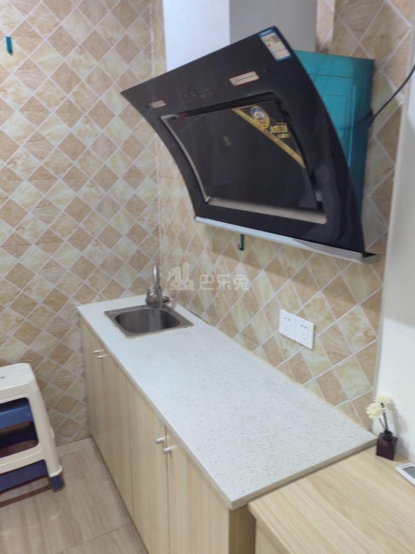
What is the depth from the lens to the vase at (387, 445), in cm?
118.4
